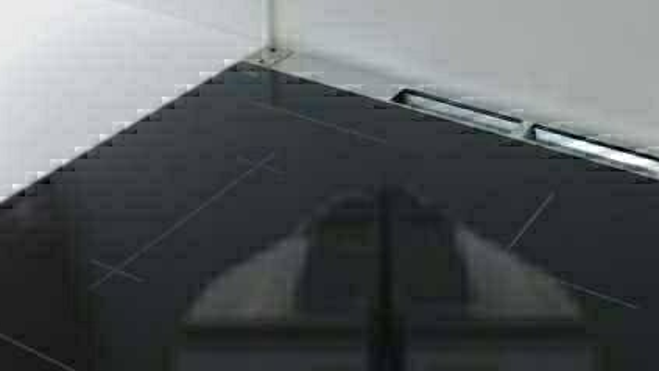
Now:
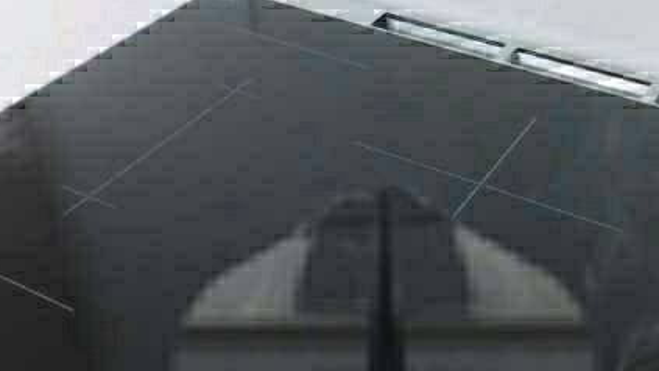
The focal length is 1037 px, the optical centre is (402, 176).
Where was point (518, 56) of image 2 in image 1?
[533, 132]
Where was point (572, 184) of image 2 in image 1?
[588, 260]
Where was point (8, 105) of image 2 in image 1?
[33, 180]
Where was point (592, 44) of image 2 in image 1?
[606, 120]
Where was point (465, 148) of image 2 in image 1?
[481, 224]
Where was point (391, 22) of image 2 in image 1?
[409, 97]
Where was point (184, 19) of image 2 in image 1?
[209, 94]
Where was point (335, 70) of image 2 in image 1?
[354, 145]
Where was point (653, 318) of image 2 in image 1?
out of view
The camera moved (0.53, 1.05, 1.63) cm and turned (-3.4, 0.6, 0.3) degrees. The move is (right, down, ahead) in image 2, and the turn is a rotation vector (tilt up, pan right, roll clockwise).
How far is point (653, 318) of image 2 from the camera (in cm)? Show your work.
In image 1: out of view, so can't triangulate
Estimated depth ≈ 65.9 cm
